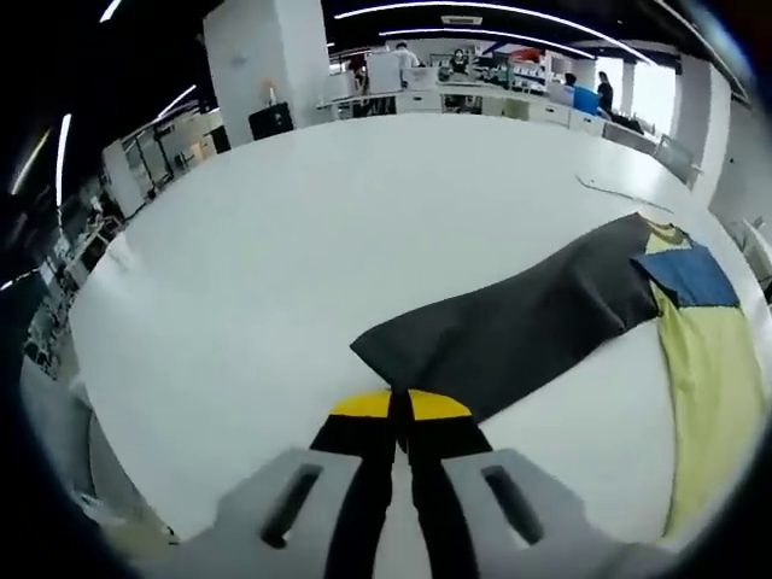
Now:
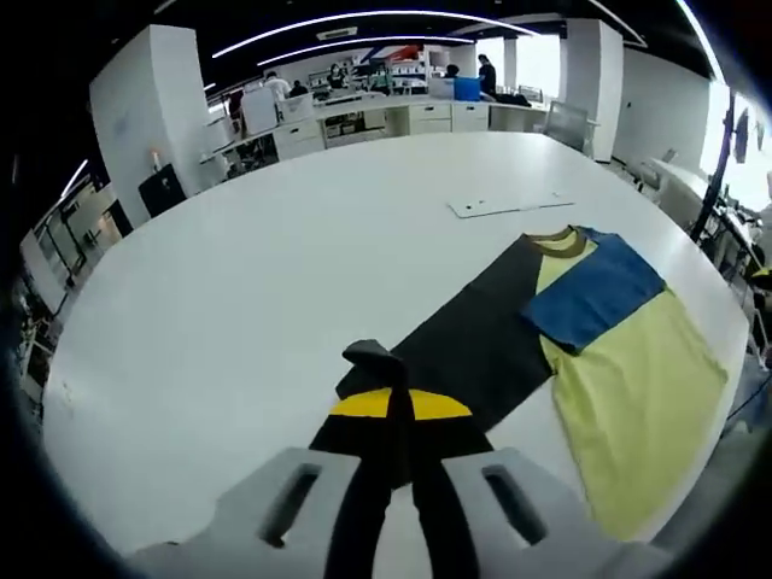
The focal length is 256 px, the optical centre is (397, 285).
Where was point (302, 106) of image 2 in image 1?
[426, 78]
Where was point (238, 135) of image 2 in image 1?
[359, 91]
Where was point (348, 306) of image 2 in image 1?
[490, 211]
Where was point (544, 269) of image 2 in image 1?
[652, 240]
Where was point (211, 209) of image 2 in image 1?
[338, 134]
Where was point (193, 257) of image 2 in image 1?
[318, 160]
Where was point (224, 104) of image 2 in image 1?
[342, 65]
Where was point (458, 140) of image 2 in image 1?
[580, 137]
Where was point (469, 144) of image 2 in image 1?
[589, 142]
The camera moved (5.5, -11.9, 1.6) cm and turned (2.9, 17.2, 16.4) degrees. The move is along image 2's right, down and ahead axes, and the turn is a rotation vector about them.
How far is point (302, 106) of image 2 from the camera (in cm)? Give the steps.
In image 1: (426, 78)
Lens distortion: too large to triangulate
Depth by eye ≈ 156.7 cm
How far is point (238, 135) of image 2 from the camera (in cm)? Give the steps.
In image 1: (359, 91)
Lens distortion: too large to triangulate
Depth by eye ≈ 160.8 cm
